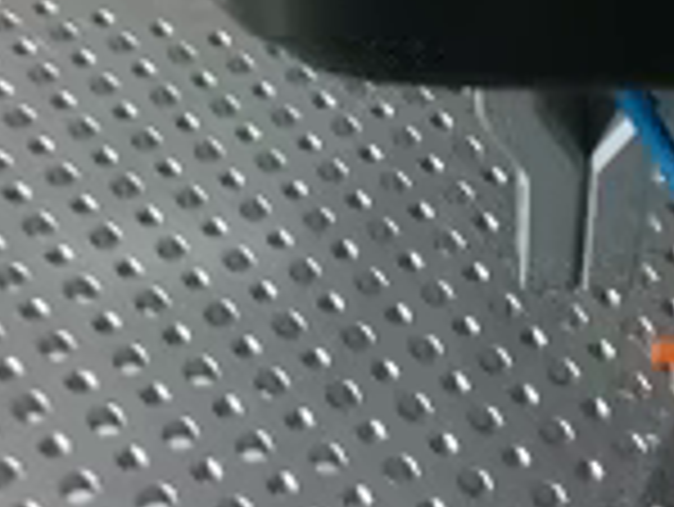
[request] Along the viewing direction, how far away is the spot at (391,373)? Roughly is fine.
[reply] Close to 15 inches.
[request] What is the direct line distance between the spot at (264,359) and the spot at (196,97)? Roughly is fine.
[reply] Roughly 4 inches in a straight line.
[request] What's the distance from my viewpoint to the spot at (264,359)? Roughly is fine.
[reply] Around 15 inches.
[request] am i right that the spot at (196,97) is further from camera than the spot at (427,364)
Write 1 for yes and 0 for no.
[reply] 1
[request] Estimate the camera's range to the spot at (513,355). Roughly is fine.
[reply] 15 inches, roughly.
